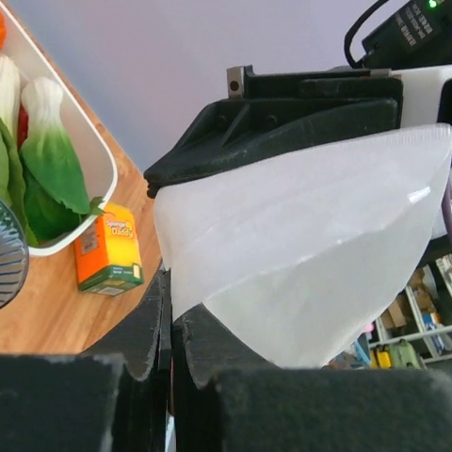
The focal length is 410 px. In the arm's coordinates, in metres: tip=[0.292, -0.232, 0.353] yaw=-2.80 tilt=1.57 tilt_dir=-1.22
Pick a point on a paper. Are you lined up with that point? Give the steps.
Paper: at (293, 234)
Where the gripper would land if lowered vertically: (171, 277)
Error right in the picture ≈ 0.010 m
Error up in the picture ≈ 0.003 m
Picture right, in the arm's axes = (cos(yaw), sin(yaw)) = (cos(-2.80), sin(-2.80)) = (-0.942, -0.335)
Picture up, in the arm's axes = (-sin(yaw), cos(yaw)) = (0.335, -0.942)
Move = error right × picture right + error up × picture up = 0.010 × (-0.942, -0.335) + 0.003 × (0.335, -0.942) = (-0.008, -0.006) m
Target = tip + move = (0.292, -0.232) + (-0.008, -0.006) = (0.284, -0.238) m
Distance to move = √((-0.008)² + (-0.006)²) = 0.010 m
Lined up (within 0.02 m)? 0.010 < 0.02, so yes
